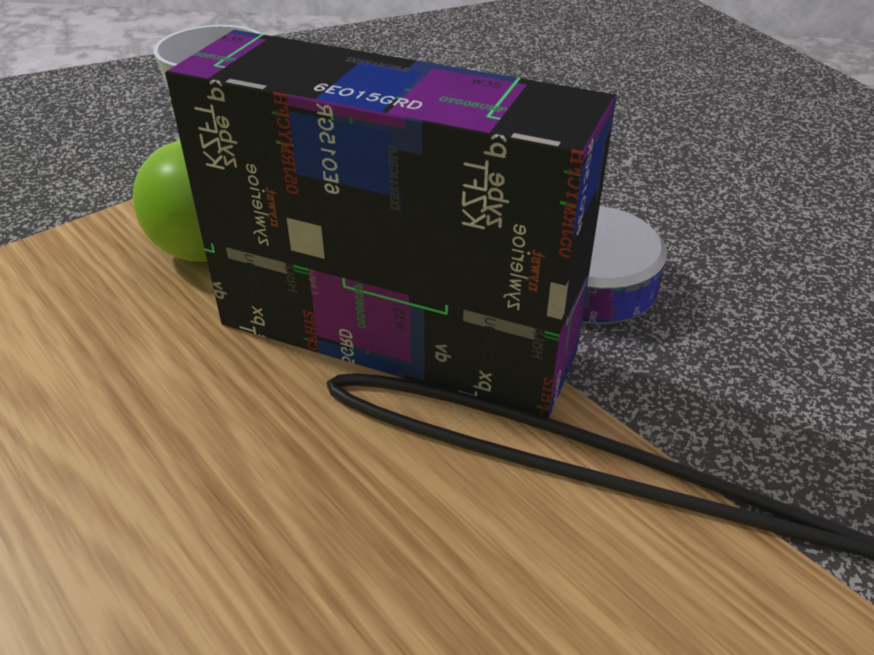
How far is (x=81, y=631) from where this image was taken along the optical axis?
33.6cm

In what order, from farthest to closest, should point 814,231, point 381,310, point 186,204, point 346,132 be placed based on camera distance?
point 814,231 → point 186,204 → point 381,310 → point 346,132

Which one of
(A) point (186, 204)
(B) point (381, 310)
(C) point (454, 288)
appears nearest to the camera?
(C) point (454, 288)

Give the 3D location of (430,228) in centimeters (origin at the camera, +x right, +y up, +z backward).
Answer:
(-0.3, 4.6, -37.7)

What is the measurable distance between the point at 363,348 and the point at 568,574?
165mm

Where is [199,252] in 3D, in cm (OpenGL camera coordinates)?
(-14.7, 4.6, -50.2)

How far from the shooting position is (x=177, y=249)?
0.500 metres

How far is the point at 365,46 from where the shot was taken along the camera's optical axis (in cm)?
80.8

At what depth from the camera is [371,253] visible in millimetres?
401

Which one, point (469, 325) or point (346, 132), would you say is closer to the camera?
point (346, 132)

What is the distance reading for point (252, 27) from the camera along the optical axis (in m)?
2.883

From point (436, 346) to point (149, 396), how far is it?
0.158 metres

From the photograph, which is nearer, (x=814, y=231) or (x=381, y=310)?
(x=381, y=310)

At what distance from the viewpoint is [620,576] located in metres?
0.356

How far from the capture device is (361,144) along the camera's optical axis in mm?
363

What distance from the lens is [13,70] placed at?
2.599 metres

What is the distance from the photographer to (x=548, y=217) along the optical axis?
34.8 cm

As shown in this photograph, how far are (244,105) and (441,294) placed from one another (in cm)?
12.8

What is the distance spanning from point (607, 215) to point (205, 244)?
0.245 metres

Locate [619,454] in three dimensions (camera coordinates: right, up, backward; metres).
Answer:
(0.091, -0.063, -0.404)

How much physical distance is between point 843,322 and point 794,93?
326 millimetres

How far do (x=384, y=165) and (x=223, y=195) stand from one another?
0.100m
